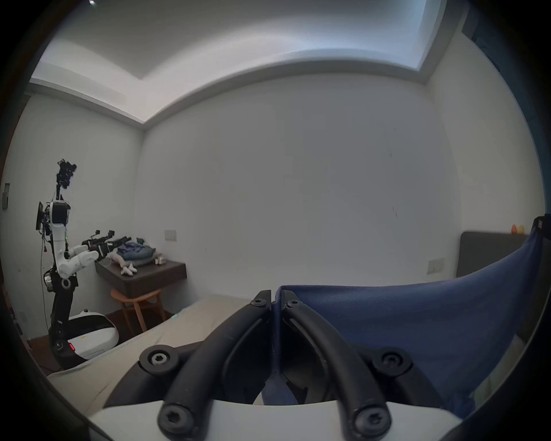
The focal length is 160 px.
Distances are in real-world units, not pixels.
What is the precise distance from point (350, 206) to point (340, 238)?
204 millimetres

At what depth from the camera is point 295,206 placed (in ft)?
3.362

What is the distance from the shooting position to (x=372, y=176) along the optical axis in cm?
89.9

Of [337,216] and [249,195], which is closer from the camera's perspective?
[337,216]

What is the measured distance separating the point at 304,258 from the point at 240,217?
0.511m

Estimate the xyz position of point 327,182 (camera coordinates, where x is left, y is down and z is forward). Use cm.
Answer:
(-32.1, -24.3, 97.4)

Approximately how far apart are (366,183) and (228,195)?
943mm

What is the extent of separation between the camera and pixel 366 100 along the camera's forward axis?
88.5 centimetres

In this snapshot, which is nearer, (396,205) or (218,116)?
(396,205)

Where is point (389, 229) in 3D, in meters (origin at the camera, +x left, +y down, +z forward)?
(-0.718, 0.050, 0.871)

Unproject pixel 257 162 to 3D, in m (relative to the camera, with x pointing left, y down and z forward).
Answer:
(0.130, -0.413, 1.089)

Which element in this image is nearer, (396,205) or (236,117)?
(396,205)

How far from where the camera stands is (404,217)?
842mm

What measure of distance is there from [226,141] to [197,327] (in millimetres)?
1301

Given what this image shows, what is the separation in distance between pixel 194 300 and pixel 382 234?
158.7 centimetres

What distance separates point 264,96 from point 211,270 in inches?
57.56

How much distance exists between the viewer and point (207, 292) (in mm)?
1206

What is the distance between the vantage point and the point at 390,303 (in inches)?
5.87

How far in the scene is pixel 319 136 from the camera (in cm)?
98.1

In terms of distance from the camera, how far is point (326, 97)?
3.153ft

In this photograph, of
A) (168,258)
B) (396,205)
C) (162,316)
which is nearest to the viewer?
(396,205)

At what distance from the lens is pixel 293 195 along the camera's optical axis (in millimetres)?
1027

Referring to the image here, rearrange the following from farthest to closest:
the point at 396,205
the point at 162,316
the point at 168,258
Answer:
the point at 168,258, the point at 162,316, the point at 396,205
